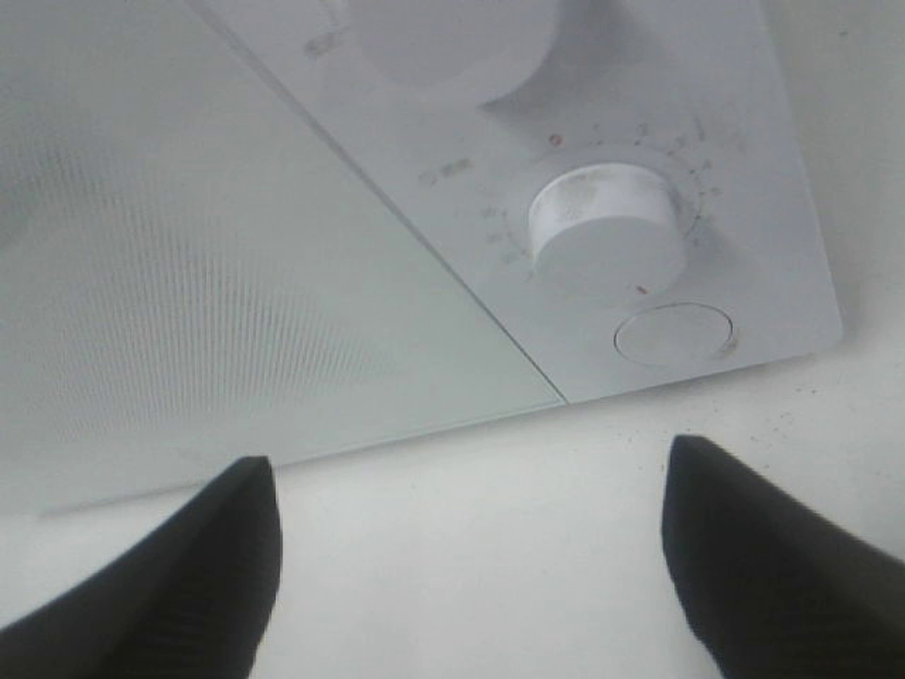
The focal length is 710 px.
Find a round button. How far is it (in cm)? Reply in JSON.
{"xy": [673, 335], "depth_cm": 21.7}
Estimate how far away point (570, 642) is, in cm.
23.4
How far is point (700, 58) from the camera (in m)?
0.140
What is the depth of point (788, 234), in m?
0.180
